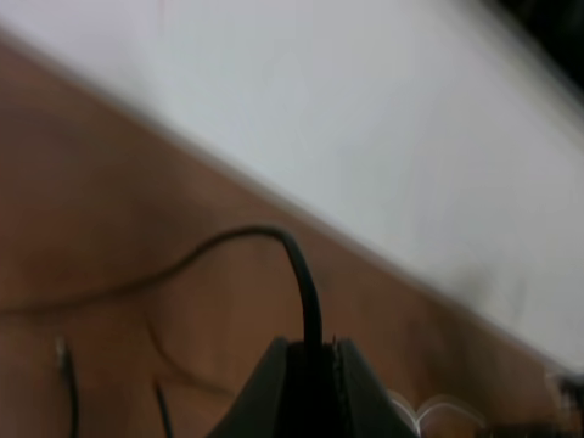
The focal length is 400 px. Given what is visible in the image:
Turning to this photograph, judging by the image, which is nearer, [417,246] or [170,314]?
[170,314]

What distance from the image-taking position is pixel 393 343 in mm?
631

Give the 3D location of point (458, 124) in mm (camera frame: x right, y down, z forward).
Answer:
(208, -118, 481)

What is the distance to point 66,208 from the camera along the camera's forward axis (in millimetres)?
457

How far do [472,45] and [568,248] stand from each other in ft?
1.310

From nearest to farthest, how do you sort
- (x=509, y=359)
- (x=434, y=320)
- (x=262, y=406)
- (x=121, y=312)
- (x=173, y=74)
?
(x=262, y=406)
(x=121, y=312)
(x=173, y=74)
(x=434, y=320)
(x=509, y=359)

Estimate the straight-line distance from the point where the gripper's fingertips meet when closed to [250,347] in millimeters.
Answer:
427

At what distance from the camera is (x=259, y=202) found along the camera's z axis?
24.14 inches

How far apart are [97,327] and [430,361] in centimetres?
51.3

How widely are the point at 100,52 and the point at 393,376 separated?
61.4cm

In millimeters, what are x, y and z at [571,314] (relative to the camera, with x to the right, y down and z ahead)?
(554, 190, 745)

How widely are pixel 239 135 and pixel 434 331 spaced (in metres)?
0.480

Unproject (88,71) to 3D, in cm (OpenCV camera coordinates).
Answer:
(-27.3, -19.9, 54.5)

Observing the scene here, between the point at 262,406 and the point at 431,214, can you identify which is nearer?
the point at 262,406

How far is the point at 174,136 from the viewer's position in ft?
1.911

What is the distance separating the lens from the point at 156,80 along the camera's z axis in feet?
1.753

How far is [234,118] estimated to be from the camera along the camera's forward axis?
1.816ft

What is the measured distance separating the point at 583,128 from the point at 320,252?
0.390 metres

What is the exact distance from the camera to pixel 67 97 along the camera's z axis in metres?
0.520

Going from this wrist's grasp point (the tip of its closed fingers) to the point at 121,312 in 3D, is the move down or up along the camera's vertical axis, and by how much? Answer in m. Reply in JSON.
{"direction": "down", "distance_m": 0.067}

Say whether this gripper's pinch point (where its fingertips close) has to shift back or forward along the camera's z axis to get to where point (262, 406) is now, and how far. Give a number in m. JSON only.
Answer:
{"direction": "back", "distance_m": 0.032}

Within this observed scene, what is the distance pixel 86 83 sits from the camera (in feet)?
1.789

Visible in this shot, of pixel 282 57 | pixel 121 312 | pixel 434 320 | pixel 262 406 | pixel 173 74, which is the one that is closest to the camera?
pixel 262 406

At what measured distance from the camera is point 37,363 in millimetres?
380

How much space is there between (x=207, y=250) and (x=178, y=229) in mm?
46

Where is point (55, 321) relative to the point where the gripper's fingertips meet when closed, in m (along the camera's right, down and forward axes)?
(-0.238, 0.068, 0.307)

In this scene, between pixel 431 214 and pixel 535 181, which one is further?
pixel 431 214
